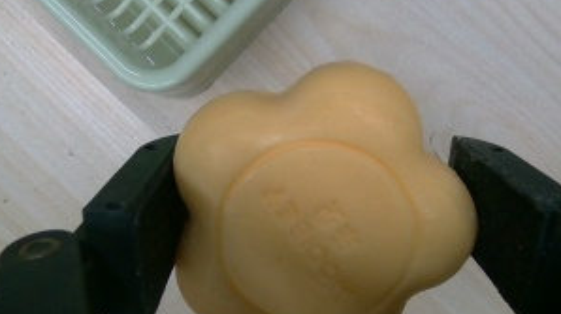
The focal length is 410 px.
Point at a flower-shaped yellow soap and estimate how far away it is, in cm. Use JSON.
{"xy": [330, 228], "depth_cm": 7.2}
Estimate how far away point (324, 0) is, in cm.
17.6
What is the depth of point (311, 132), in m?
0.073
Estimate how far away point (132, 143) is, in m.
0.183
